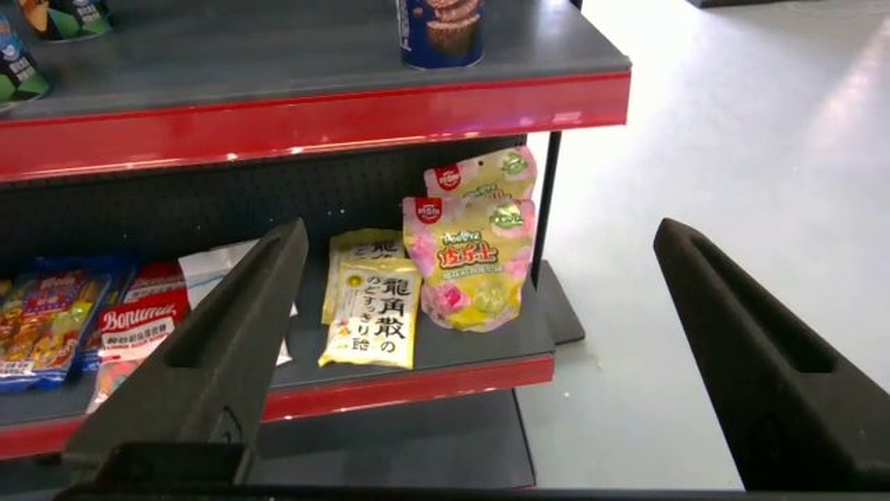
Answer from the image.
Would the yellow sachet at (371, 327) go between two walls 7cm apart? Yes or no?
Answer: No
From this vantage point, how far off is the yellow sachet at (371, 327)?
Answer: About 67.2cm from the camera.
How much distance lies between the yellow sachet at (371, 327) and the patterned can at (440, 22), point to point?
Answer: Roughly 45.3cm in a straight line.
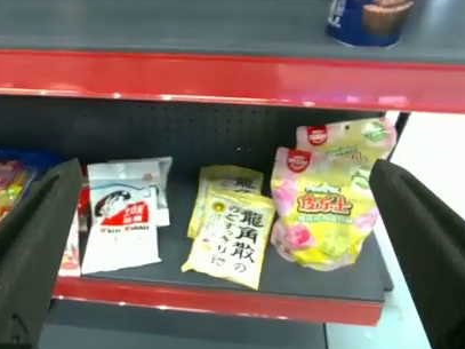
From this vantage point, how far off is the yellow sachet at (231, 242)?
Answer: About 67.8cm from the camera.
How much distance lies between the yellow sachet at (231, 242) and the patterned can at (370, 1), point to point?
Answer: Roughly 45.4cm in a straight line.
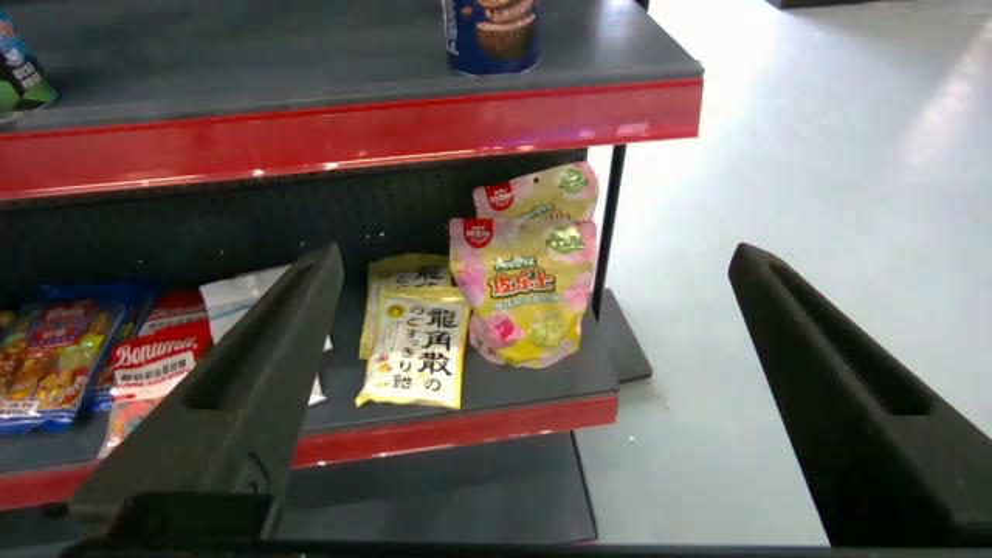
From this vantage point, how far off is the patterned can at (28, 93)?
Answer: About 32.9cm from the camera.
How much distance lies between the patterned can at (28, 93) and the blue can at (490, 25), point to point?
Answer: Roughly 30.1cm in a straight line.
